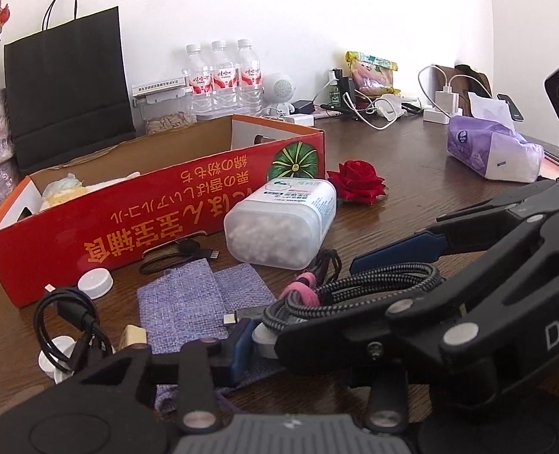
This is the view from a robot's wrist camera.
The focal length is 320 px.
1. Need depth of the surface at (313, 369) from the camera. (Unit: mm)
97 mm
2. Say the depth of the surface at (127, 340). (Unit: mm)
143 mm
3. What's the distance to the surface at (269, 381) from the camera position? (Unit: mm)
145 mm
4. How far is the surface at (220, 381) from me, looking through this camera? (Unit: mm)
94 mm
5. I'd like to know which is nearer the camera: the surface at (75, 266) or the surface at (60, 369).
the surface at (60, 369)
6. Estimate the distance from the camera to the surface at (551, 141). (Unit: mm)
1059 mm
